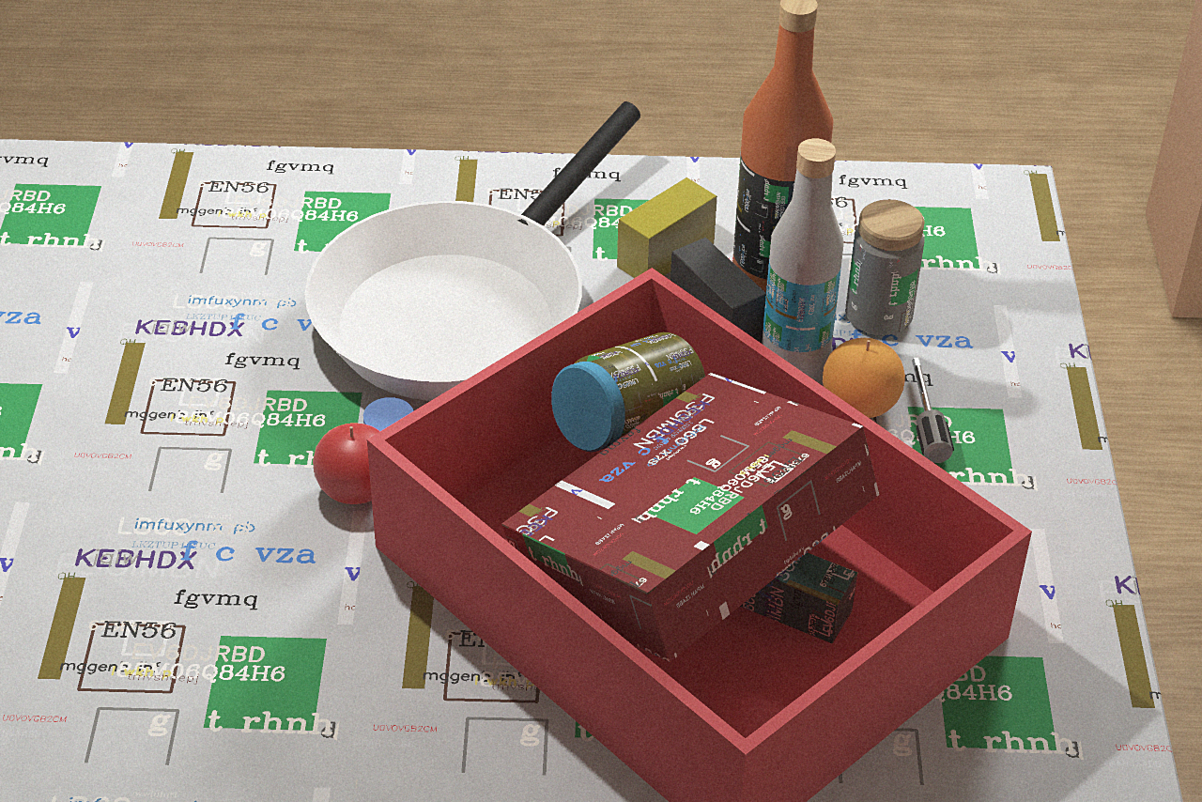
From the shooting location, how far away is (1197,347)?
123.16 inches

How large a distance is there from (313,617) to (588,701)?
0.240 m

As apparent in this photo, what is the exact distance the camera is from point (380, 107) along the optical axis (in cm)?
351.1

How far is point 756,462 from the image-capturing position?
1603 mm

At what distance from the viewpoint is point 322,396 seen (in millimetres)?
1875

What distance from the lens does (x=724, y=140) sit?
3463mm

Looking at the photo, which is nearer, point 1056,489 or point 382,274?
point 1056,489

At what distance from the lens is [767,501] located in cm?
156.0

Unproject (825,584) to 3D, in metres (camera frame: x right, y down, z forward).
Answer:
(0.170, 0.139, 1.664)

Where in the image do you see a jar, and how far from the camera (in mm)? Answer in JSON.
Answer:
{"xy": [622, 388], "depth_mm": 1682}

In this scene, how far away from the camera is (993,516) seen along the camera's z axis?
1.621 metres

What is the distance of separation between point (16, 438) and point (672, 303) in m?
0.557

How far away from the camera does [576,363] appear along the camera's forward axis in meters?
1.696

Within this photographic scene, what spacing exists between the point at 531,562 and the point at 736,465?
166mm

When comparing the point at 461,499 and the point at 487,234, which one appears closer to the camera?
the point at 461,499

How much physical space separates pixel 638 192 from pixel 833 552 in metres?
0.484

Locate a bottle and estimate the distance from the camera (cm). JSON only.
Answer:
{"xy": [805, 266], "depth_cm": 180.0}

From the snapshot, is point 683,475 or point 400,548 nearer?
point 683,475

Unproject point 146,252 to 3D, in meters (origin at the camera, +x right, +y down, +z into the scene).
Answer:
(-0.415, -0.136, 2.009)
